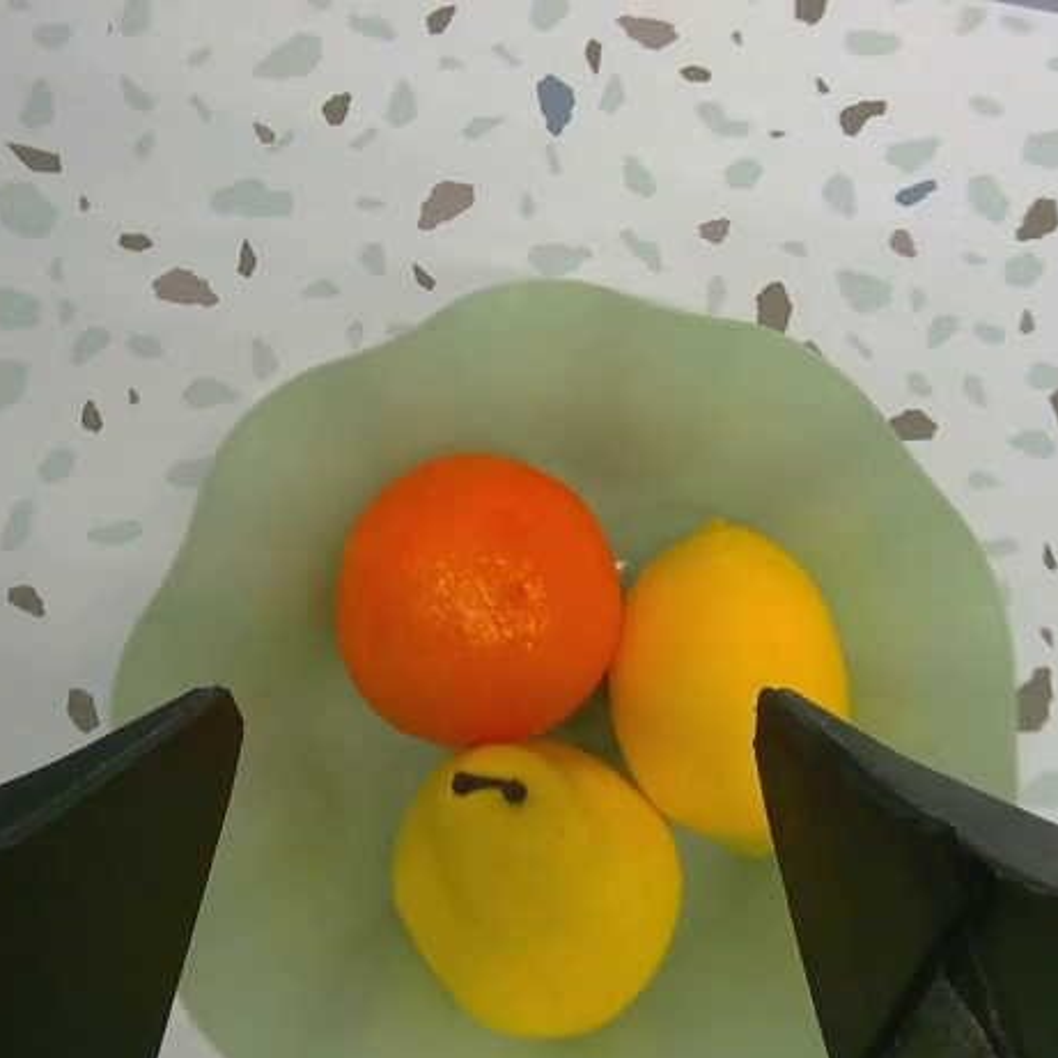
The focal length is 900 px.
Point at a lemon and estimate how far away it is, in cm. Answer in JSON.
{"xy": [730, 678], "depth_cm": 22.2}
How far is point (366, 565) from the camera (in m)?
0.216
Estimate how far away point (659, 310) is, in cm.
22.8
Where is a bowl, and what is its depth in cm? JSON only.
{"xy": [253, 480], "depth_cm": 22.1}
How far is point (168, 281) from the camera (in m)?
0.287
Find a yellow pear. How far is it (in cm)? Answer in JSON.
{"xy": [540, 884], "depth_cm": 19.7}
